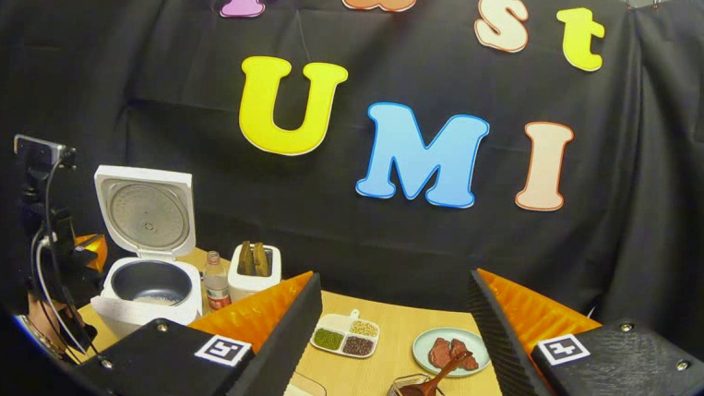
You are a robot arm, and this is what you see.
[request] Is the spot at pixel (500, 174) out past 40 inches from the camera?
[reply] No.
[request] Please report how much more distance separates the camera from the spot at pixel (406, 290) than from the spot at pixel (387, 87). Answer in inches. Leave out the unit.
[reply] 5.7
[request] Give me the depth of the spot at pixel (331, 18). Answer in inches. Leave out the unit.
[reply] 27.9
[request] The spot at pixel (236, 202) or the spot at pixel (479, 48): which one is nearer the camera?
[reply] spot at pixel (479, 48)
[request] Depth estimate for the spot at pixel (442, 183), please. Answer in inches. Leave out the unit.
[reply] 31.1
[request] What distance separates the spot at pixel (500, 174) from the spot at pixel (387, 87)? Answer in inches. Leave out the unit.
[reply] 16.6
